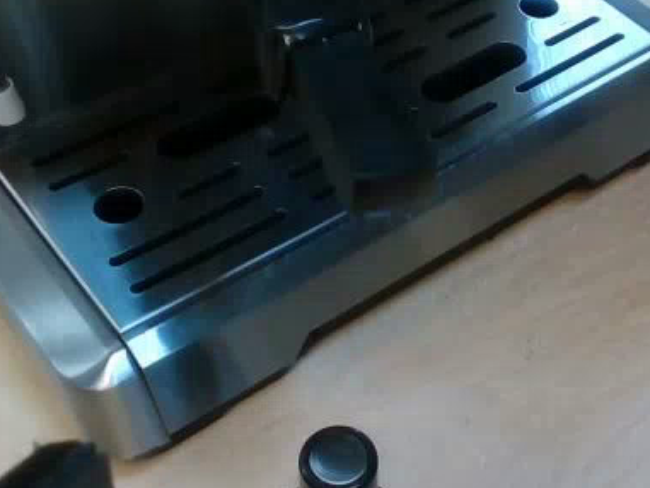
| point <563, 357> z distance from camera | 42.2 cm |
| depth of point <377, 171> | 22.2 cm |
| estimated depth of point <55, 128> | 42.5 cm |
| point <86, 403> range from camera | 36.1 cm |
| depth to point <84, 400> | 36.1 cm |
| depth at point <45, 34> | 39.8 cm |
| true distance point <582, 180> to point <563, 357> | 10.5 cm |
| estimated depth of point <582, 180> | 48.8 cm |
